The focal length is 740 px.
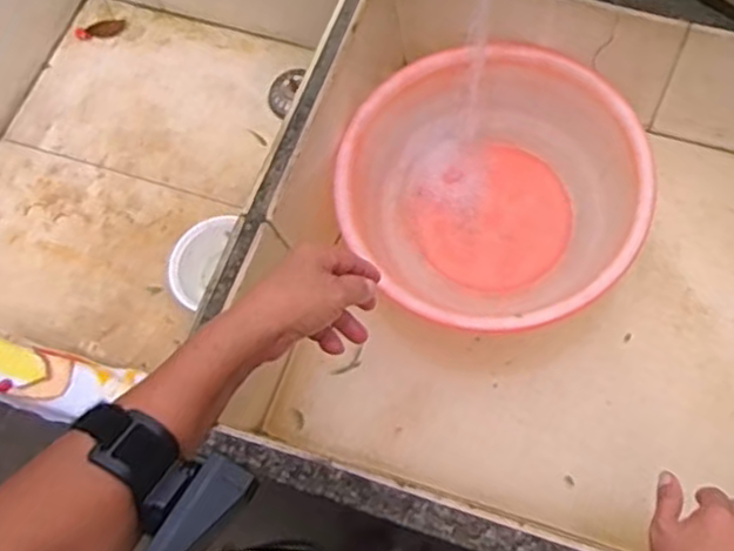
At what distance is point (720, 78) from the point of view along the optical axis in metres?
0.74

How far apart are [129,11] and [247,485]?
32.17 inches

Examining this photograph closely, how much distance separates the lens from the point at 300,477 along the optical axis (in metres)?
0.62

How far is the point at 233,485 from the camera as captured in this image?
1.449 feet

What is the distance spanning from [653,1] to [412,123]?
30.3cm

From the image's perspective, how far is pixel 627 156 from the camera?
0.76 metres

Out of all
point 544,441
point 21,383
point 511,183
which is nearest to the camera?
point 21,383

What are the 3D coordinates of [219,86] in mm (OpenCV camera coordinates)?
(-187, -250, 995)

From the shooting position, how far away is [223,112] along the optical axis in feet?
3.22

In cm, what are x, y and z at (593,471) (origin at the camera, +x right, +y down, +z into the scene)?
(24.2, 20.5, 75.8)

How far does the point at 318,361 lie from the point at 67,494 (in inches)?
17.64

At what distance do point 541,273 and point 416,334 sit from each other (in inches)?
6.29

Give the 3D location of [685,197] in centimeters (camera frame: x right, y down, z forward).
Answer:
(38.3, -9.2, 83.4)

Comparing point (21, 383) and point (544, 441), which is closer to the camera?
point (21, 383)

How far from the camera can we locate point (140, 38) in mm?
1035

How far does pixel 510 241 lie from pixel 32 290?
0.56m

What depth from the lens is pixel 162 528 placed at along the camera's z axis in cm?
42.5

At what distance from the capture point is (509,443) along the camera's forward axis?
781 millimetres

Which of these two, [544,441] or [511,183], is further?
[511,183]

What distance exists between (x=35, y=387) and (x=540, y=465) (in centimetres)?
48.2

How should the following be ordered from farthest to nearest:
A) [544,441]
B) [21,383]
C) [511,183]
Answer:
[511,183]
[544,441]
[21,383]

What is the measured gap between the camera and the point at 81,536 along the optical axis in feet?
1.33
